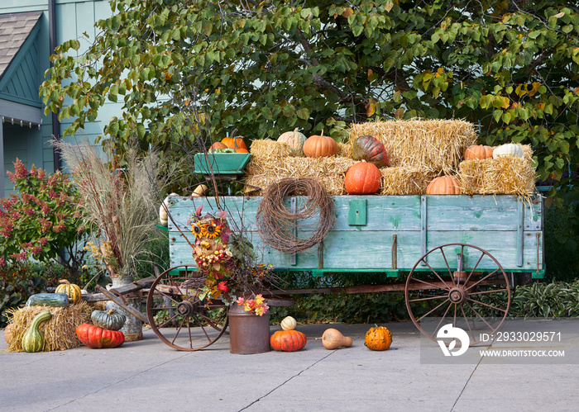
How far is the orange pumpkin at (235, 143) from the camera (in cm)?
629.3
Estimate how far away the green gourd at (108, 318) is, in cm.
586.7
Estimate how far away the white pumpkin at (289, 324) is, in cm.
570.3
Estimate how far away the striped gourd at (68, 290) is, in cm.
598.4
